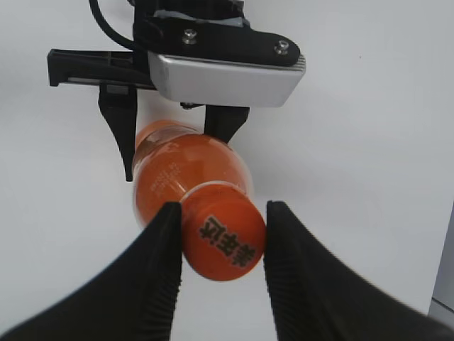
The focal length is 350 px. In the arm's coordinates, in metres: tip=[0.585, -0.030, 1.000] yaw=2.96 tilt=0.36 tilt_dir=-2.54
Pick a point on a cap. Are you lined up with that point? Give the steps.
Cap: pixel (223, 240)
Spot straight below the gripper: (225, 230)
Offset right in the picture ≈ -0.003 m
Offset up in the picture ≈ 0.000 m
Picture right, in the arm's axes = (cos(yaw), sin(yaw)) = (cos(2.96), sin(2.96)) = (-0.984, 0.181)
Picture up, in the arm's axes = (-sin(yaw), cos(yaw)) = (-0.181, -0.984)
Move = offset right × picture right + offset up × picture up = -0.003 × (-0.984, 0.181) + 0.000 × (-0.181, -0.984) = (0.003, -0.001) m
Target = tip + move = (0.585, -0.030) + (0.003, -0.001) = (0.588, -0.031) m
Length of the move = √(0.003² + (-0.001)²) = 0.003 m
Lined up (within 0.02 m)? 0.003 < 0.02, so yes
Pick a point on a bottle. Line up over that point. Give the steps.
Bottle: pixel (184, 171)
Spot straight below the gripper: (225, 230)
Offset right in the picture ≈ -0.009 m
Offset up in the picture ≈ 0.016 m
Picture right, in the arm's axes = (cos(yaw), sin(yaw)) = (cos(2.96), sin(2.96)) = (-0.984, 0.181)
Picture up, in the arm's axes = (-sin(yaw), cos(yaw)) = (-0.181, -0.984)
Move = offset right × picture right + offset up × picture up = -0.009 × (-0.984, 0.181) + 0.016 × (-0.181, -0.984) = (0.006, -0.017) m
Target = tip + move = (0.585, -0.030) + (0.006, -0.017) = (0.591, -0.047) m
Length of the move = √(0.006² + (-0.017)²) = 0.018 m
Lined up before the move (within 0.02 m)? 0.018 < 0.02, so yes
